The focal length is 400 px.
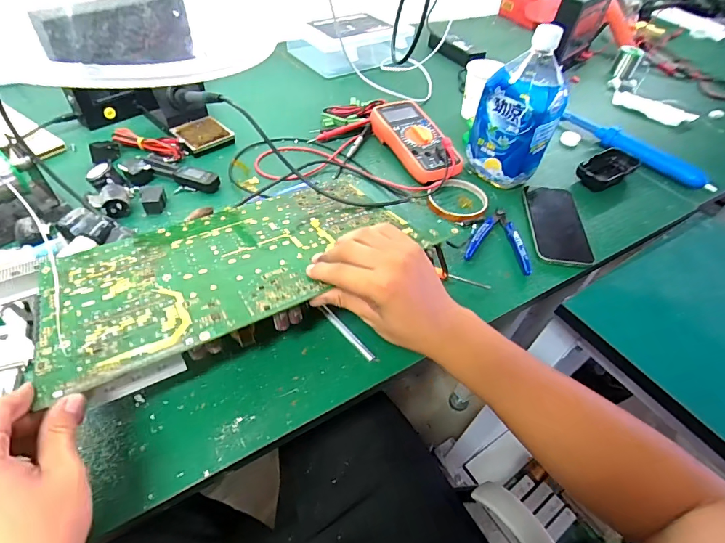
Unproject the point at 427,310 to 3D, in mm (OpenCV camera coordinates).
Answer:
(55, 33, 339)

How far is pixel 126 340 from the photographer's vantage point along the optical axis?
0.313 metres

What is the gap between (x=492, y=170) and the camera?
1.914 ft

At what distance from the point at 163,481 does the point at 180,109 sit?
0.500 metres

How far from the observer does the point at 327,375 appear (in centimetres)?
37.9

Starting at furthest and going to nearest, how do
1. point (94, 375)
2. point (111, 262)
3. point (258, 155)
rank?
1. point (258, 155)
2. point (111, 262)
3. point (94, 375)

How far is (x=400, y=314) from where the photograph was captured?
0.326m

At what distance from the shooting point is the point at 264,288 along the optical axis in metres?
0.355

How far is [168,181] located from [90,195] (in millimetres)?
93

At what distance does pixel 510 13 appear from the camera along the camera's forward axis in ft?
3.882

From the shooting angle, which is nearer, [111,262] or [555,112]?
[111,262]

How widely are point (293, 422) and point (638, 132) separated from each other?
881 mm

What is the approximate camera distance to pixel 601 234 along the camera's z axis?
53.4cm

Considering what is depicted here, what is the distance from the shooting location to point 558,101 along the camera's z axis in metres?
0.512

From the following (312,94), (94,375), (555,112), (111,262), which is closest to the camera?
(94,375)

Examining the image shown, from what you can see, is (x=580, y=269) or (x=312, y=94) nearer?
(x=580, y=269)

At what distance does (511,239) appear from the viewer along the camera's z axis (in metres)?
0.518

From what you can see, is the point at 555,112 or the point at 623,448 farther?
the point at 555,112

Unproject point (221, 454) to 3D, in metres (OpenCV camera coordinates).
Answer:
(-0.114, 0.148, 0.325)

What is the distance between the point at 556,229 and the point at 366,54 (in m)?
0.597

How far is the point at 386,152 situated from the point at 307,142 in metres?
0.126

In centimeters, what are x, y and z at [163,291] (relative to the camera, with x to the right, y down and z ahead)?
(-17.7, 1.8, 35.9)

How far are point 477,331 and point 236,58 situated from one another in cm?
78.0
